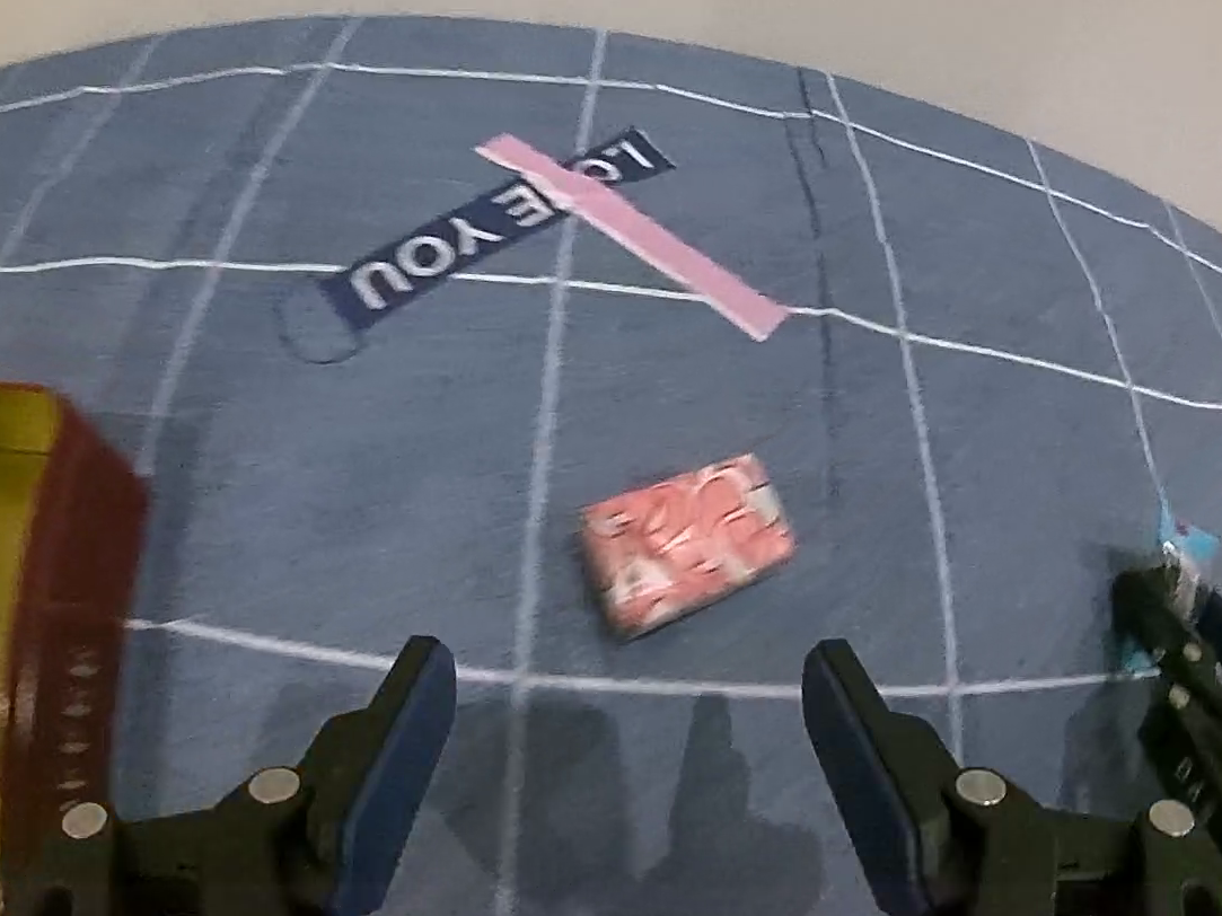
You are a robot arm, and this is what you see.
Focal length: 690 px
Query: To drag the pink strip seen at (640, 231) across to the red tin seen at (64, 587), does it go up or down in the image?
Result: Down
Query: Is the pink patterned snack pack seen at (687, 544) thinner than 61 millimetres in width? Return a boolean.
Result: True
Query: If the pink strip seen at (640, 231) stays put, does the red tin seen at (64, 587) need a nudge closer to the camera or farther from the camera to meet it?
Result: Farther
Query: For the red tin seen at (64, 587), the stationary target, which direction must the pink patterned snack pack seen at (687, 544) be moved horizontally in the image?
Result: Left
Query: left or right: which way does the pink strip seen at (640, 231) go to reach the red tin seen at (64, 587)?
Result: Left
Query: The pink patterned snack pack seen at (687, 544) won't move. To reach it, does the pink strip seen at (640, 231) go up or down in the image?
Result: Down
